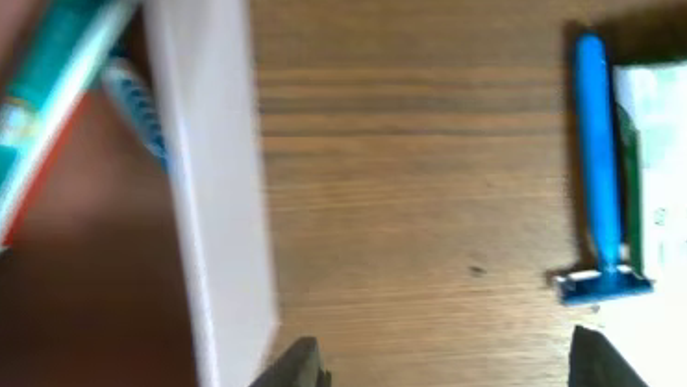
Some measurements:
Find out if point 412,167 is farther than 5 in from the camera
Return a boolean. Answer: true
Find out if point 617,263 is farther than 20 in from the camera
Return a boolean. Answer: false
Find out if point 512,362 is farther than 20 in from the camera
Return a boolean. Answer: false
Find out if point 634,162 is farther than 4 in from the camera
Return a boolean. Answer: true
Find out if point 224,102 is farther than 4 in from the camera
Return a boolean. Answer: true
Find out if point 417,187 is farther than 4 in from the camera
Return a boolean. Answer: true
